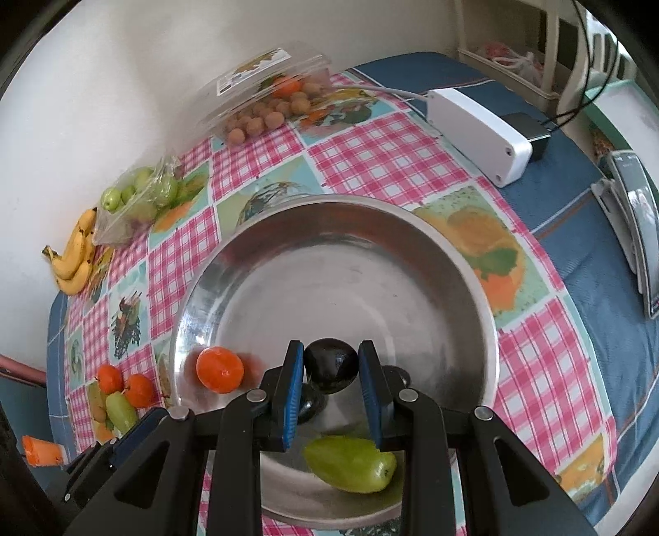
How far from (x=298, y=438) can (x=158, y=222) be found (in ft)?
1.05

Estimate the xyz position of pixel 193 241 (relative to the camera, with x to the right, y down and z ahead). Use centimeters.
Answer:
(-15.0, -4.7, 25.0)

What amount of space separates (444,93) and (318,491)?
0.34 m

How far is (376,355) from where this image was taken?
102 millimetres

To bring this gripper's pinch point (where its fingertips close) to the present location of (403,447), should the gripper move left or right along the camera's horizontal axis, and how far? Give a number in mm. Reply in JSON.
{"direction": "right", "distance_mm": 23}

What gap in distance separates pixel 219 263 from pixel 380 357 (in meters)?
0.14

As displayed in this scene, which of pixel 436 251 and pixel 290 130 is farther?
pixel 290 130

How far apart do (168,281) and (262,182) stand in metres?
0.15

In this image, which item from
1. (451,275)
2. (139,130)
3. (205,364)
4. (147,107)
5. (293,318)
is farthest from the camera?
(139,130)

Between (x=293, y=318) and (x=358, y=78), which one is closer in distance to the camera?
(x=293, y=318)

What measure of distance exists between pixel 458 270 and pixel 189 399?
0.693 ft

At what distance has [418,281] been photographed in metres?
0.16

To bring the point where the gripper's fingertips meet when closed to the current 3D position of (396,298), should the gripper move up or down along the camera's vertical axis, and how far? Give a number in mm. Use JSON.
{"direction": "up", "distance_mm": 26}

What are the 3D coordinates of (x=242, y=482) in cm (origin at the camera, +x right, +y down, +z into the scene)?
(-2.0, 4.6, 4.3)

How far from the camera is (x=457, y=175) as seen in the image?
189 mm

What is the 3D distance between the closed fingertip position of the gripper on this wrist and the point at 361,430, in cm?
6.6

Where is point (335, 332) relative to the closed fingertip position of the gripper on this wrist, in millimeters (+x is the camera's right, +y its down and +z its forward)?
(4, -2, 45)

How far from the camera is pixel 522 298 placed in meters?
0.14

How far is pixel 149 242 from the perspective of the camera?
0.28 meters

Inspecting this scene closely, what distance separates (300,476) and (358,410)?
67mm

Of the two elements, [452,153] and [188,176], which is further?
[188,176]

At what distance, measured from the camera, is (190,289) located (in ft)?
0.61

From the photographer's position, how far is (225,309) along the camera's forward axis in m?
0.20

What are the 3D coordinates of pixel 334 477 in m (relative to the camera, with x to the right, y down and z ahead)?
(0.003, 0.111, 0.113)

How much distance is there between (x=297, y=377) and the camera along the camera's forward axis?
93 mm

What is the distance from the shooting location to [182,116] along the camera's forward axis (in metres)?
0.30

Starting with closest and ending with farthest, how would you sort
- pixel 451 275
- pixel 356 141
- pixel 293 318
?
pixel 451 275, pixel 293 318, pixel 356 141
